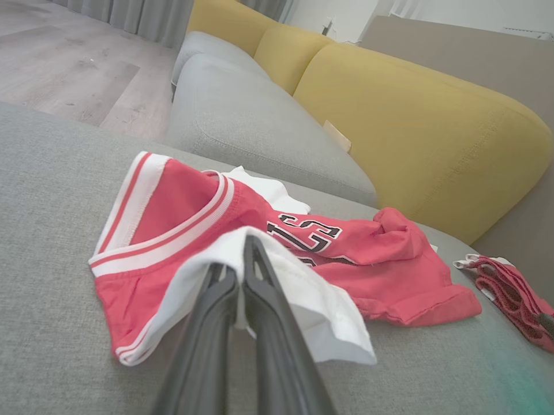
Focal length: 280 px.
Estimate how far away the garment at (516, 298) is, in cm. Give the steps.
Physical size ≈ 4.9 cm
Opposite edges: (503, 312), (529, 286)
Size in pixels = sqrt((529 - 503)^2 + (312 - 286)^2) = 37 px
Depth = focal length * physical size / size in pixels = 280 * 4.9 / 37 = 37.1 cm
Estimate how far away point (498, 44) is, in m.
0.895
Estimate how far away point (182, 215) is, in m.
0.214
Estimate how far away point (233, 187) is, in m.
0.227
